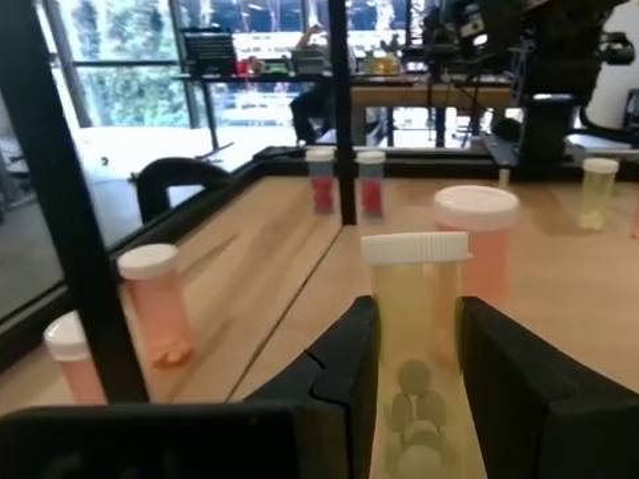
Longest side of the pale-pill bottle near <148, 261> — how long?
A: 16mm
B: 32mm
C: 66mm
C
Give an estimate of the distance between the pale-pill bottle near <148, 261> and the white round cap near <65, 339>.
A: 118mm
B: 61mm
C: 31mm
D: 231mm
B
Which is closer: the white round cap near <65, 339>, the pale-pill bottle near <148, 261>?
A: the pale-pill bottle
B: the white round cap
B
